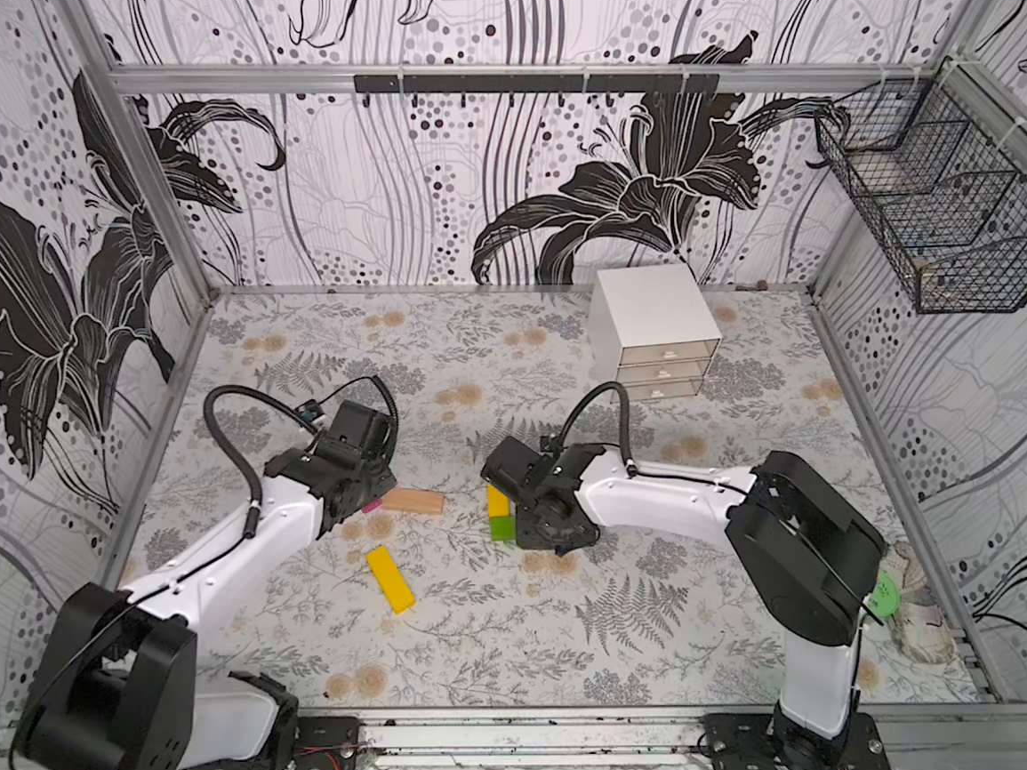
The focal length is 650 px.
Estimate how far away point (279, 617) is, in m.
0.859
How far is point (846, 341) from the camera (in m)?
1.204
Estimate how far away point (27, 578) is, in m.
0.810
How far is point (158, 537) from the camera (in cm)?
93.1
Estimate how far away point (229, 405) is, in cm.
107.6
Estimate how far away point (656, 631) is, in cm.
84.1
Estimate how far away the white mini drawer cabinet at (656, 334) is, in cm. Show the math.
Endpoints: (654, 268), (659, 400)
True size ≈ 21.5 cm
Apparent size = √((659 − 654)² + (400 − 268)²) = 132 px
Depth = focal length × true size ÷ apparent size = 650 × 21.5 ÷ 132 = 105.9 cm
